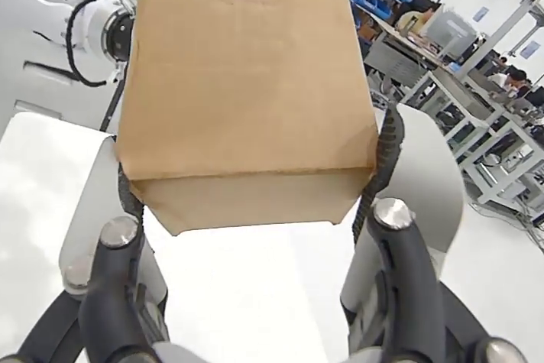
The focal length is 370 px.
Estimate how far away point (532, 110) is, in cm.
382.9
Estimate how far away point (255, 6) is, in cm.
12.9
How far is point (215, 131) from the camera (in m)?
0.110
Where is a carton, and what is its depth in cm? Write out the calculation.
Location: (246, 105)
Opposite edges: (121, 112), (372, 105)
Apparent span = √((372 − 121)² + (112 − 105)²) = 251 px
True span ≈ 7.7 cm
Distance = focal length × true span ÷ apparent span = 370 × 7.7 ÷ 251 = 11.4 cm
